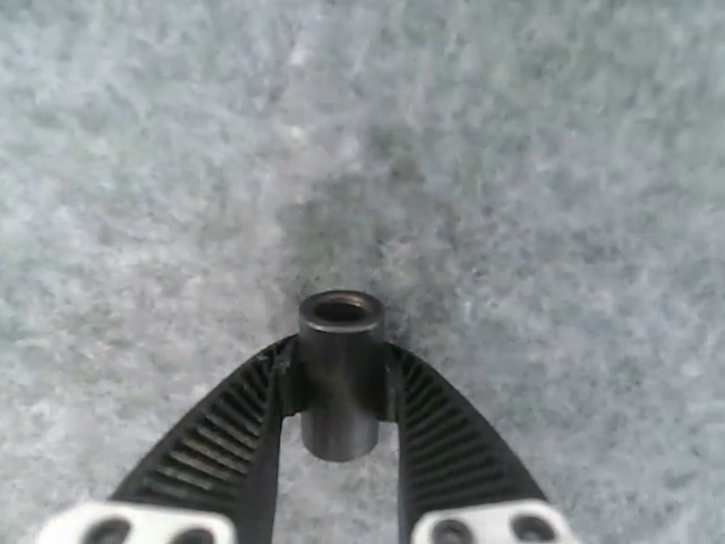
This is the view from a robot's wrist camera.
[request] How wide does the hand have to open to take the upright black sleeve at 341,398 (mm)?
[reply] Around 19 millimetres, I'd say.
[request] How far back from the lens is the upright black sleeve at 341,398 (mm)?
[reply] About 109 millimetres.
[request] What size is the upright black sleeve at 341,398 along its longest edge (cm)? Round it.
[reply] Around 4 centimetres, longest side.
